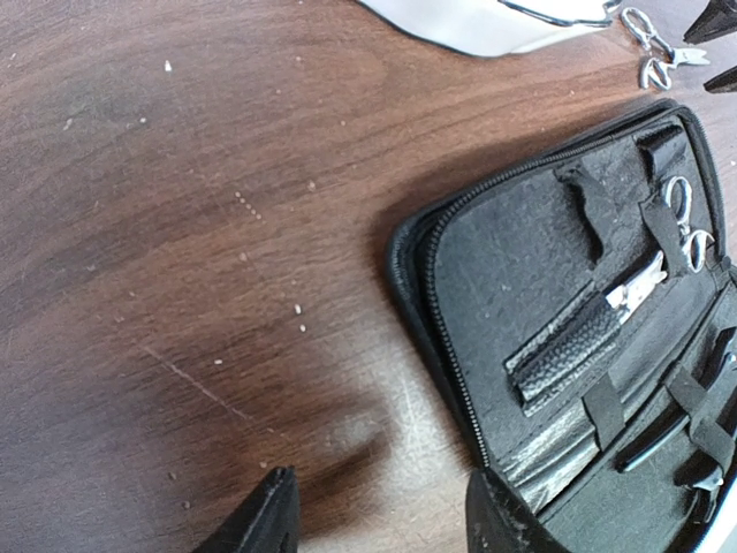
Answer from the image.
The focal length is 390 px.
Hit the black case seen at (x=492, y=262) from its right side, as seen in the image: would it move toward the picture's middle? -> Yes.
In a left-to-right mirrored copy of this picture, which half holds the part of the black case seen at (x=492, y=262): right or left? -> Left.
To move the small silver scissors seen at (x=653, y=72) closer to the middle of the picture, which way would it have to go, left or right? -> Left.
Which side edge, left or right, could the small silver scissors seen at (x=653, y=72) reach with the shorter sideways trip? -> Right.
